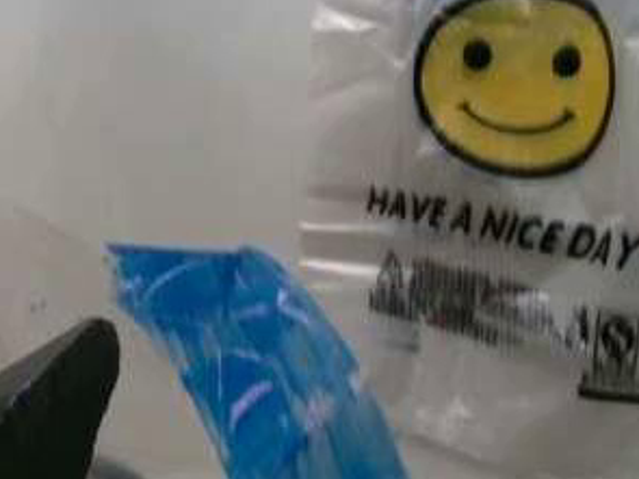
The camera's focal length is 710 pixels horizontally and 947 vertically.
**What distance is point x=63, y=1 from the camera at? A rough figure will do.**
26 inches

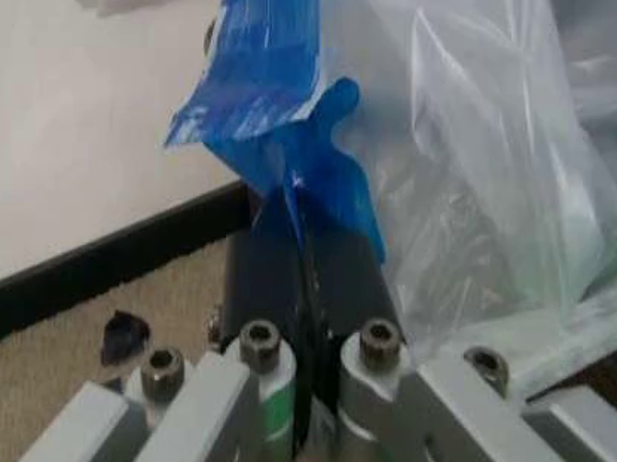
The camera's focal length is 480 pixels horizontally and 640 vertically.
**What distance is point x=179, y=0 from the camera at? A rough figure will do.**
18 inches

